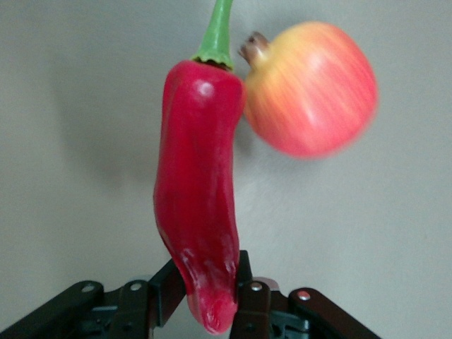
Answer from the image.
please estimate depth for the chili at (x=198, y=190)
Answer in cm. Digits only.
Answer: 10
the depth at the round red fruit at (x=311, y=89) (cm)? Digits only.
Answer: 13
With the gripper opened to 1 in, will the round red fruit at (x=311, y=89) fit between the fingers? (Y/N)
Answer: N.
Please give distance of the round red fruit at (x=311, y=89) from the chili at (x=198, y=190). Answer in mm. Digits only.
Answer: 77
